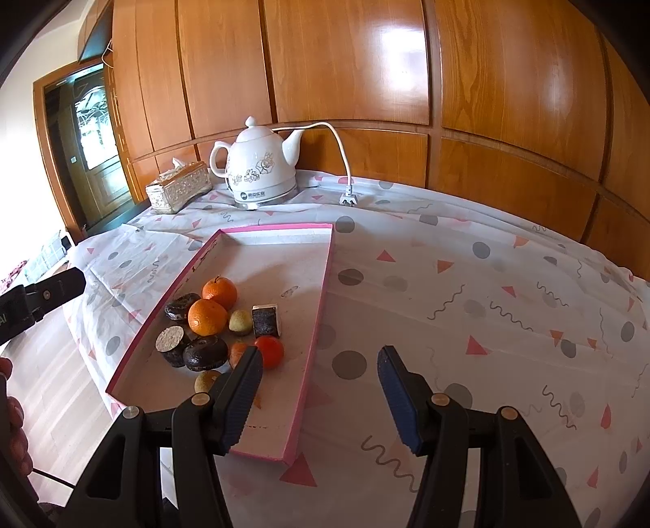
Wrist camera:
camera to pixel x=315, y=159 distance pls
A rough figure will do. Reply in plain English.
Estimated at 55 cm.

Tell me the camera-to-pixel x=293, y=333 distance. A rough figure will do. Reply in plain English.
24 cm from the camera.

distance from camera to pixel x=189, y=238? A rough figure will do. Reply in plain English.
The depth is 42 cm.

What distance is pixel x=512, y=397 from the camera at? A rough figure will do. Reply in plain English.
16 cm from the camera.

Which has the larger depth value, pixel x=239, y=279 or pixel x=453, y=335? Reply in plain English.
I'd go with pixel x=239, y=279.

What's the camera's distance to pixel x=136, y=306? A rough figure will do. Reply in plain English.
The depth is 29 cm.

